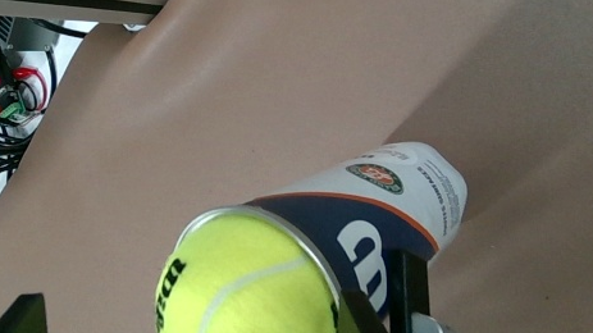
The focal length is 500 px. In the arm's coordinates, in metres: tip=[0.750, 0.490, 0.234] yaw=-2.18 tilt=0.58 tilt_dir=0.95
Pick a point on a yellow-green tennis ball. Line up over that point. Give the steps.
Yellow-green tennis ball: at (246, 313)
Spot straight below the gripper: (193, 300)
Error right in the picture ≈ 0.020 m
Error up in the picture ≈ 0.001 m
Picture right, in the arm's axes = (cos(yaw), sin(yaw)) = (cos(-2.18), sin(-2.18)) = (-0.572, -0.820)
Picture up, in the arm's axes = (-sin(yaw), cos(yaw)) = (0.820, -0.572)
Move = error right * picture right + error up * picture up = 0.020 * (-0.572, -0.820) + 0.001 * (0.820, -0.572) = (-0.011, -0.017) m
Target = tip + move = (0.750, 0.490) + (-0.011, -0.017) = (0.739, 0.473) m
Distance to move = sqrt((-0.011)^2 + (-0.017)^2) = 0.02025 m
Lined up to begin with (within 0.02 m)? 0.02025 >= 0.02, so no
